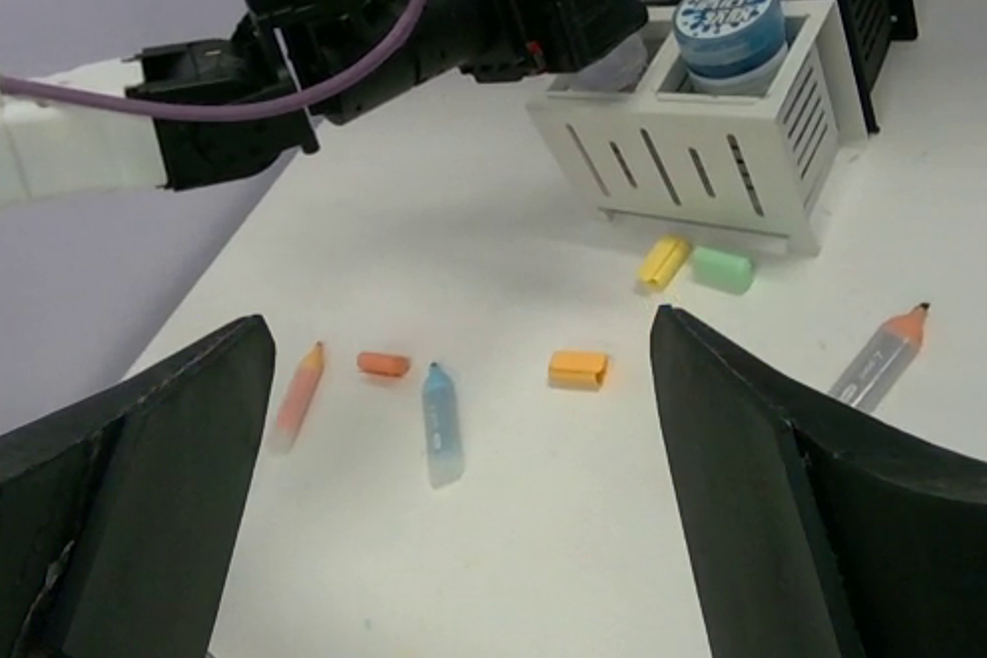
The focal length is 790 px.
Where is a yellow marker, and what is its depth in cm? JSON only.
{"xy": [668, 254], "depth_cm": 56.8}
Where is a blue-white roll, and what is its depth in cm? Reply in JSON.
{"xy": [730, 24], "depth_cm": 45.8}
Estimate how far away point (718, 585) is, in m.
0.11
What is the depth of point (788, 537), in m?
0.08
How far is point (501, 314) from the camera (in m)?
0.63
